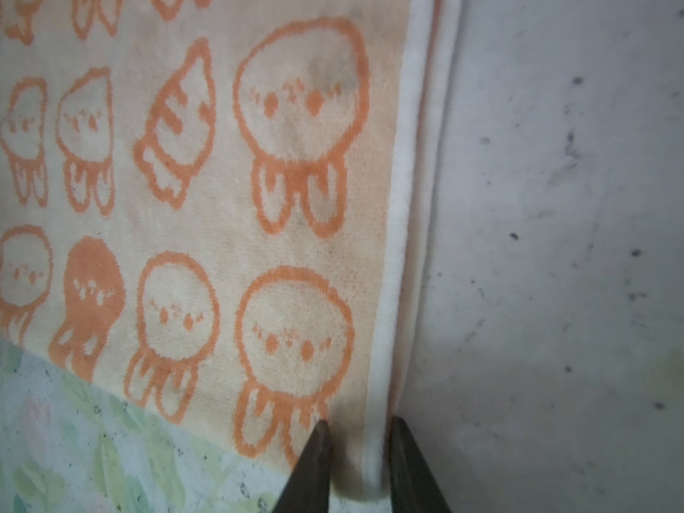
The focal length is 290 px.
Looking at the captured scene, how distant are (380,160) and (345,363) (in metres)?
0.060

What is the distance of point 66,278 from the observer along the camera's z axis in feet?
0.514

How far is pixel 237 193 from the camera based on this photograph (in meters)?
0.108

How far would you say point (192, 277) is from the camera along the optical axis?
118 millimetres

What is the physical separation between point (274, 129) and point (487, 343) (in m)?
0.093

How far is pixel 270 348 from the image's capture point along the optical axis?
103 millimetres

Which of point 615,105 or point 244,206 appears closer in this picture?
point 615,105

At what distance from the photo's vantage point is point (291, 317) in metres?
0.100

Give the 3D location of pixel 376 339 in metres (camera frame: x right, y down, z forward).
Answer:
(0.011, 0.024, 0.088)

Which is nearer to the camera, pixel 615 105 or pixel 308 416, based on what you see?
pixel 615 105

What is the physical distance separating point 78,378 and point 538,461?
226mm

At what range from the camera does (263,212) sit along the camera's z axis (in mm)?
103

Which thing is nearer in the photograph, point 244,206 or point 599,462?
point 599,462

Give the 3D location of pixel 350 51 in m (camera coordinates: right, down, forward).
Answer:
(0.003, -0.057, 0.089)

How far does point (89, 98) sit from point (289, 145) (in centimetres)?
11.6

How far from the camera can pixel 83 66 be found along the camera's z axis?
0.481ft

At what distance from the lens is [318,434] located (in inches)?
3.24

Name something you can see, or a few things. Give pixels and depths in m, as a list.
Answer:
- orange towel (201, 199): 0.115 m
